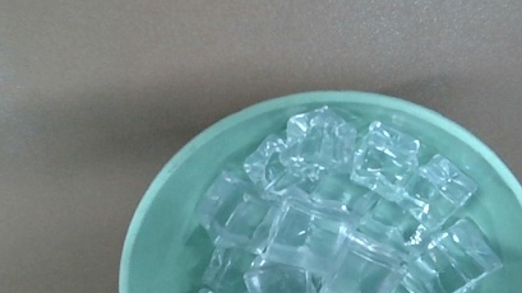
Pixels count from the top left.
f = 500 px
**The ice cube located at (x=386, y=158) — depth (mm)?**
roughly 163 mm

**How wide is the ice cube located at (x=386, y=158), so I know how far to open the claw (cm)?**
roughly 2.0 cm

